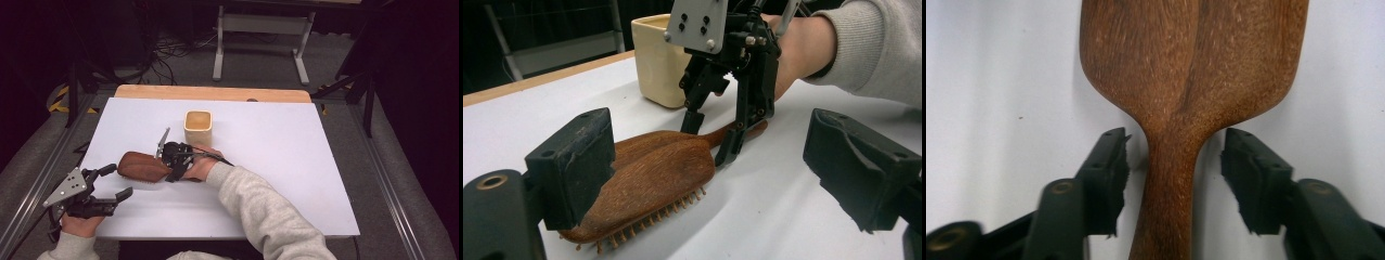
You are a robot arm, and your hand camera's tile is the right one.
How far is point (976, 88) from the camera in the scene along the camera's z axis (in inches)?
4.81

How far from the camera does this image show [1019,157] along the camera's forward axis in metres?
0.116

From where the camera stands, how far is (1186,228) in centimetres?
7.7

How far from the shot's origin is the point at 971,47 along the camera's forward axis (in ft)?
0.412

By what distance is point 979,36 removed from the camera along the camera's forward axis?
4.96 inches

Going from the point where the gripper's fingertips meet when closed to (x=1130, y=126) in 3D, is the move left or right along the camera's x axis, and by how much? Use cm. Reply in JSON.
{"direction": "left", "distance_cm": 2.1}

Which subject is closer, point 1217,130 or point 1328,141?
point 1217,130

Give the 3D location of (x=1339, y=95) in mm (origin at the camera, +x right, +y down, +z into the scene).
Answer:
(88, -17, 112)

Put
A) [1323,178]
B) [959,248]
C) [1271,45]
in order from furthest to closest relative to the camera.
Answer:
[1323,178]
[1271,45]
[959,248]

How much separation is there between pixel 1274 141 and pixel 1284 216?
0.052m

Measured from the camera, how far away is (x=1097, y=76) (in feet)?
0.275

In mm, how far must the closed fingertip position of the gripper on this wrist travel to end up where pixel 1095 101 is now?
44

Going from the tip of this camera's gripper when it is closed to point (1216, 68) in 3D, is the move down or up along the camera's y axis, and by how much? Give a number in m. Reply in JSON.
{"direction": "up", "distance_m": 0.027}

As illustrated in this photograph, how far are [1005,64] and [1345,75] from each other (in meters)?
0.171

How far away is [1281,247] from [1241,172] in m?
0.049

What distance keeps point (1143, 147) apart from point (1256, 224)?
0.198 ft

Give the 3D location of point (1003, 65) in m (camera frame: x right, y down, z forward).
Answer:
(-0.080, -0.034, 0.123)

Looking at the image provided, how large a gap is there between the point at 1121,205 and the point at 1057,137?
0.056 m

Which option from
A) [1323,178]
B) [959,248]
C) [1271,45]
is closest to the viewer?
[959,248]

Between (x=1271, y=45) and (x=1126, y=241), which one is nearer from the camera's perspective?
(x=1271, y=45)

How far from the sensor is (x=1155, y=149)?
0.083m

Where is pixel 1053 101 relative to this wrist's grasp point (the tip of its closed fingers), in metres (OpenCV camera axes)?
(-0.061, -0.021, 0.007)

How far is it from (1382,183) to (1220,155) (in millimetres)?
73

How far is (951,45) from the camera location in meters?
0.126

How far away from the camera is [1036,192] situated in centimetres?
11.4

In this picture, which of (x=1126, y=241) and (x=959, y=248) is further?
(x=1126, y=241)

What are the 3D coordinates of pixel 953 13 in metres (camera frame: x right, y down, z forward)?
(-0.110, -0.064, 0.128)
